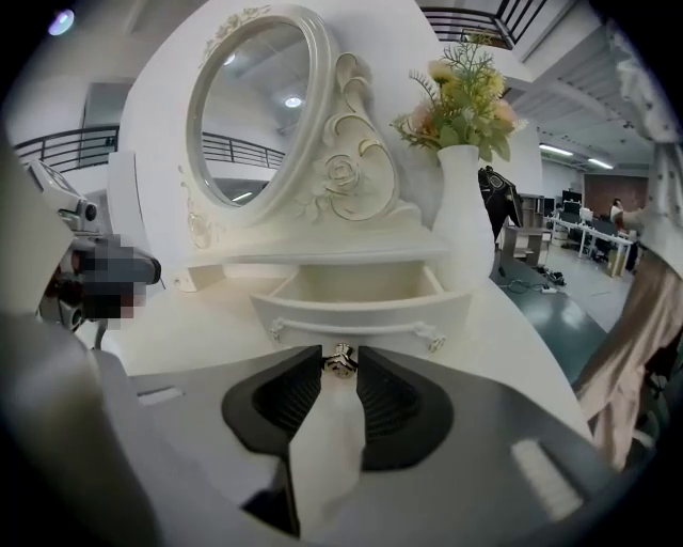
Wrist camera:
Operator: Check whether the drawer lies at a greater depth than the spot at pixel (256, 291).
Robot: No
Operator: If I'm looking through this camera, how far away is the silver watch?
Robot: I can't spot any silver watch.
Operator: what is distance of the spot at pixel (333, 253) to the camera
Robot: Roughly 165 mm
